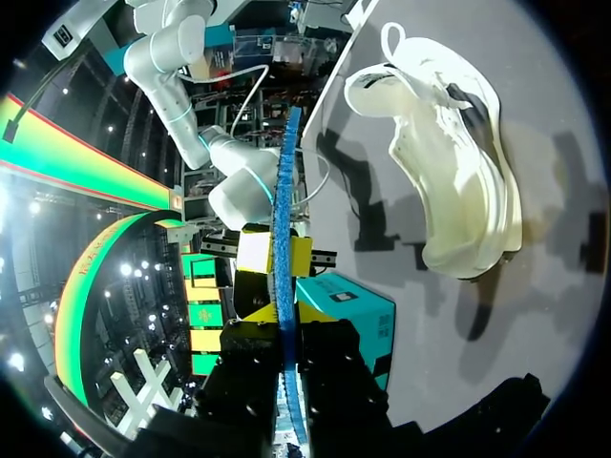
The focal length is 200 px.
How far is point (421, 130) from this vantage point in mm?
162

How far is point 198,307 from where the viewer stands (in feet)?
18.12

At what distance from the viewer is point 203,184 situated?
6.993ft

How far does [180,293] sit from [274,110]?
20.199 feet

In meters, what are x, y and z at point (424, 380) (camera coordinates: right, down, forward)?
(0.225, 0.273, 0.232)

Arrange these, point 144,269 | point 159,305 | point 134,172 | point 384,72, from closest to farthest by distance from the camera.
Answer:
point 384,72 < point 134,172 < point 144,269 < point 159,305

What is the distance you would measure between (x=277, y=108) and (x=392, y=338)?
3.02 metres

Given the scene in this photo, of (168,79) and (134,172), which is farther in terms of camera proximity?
(134,172)

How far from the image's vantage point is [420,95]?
96 millimetres

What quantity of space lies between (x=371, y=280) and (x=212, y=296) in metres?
6.27

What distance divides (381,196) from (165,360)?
262.31 inches

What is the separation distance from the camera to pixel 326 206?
71.6 cm

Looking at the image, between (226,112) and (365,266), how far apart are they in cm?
259.0

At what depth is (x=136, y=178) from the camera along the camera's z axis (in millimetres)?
3663

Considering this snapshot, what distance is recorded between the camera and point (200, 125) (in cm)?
213.4

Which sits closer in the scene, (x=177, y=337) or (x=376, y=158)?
(x=376, y=158)

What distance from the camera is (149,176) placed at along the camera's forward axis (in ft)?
14.40

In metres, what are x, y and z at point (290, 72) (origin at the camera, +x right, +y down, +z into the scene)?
(-0.121, -2.197, 2.234)

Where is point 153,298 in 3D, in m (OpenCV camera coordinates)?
(-4.178, 1.994, 4.425)

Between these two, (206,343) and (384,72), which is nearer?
(384,72)

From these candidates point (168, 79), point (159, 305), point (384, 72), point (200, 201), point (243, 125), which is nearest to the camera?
point (384, 72)

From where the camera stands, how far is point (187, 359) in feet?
16.60

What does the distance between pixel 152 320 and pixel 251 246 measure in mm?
6332
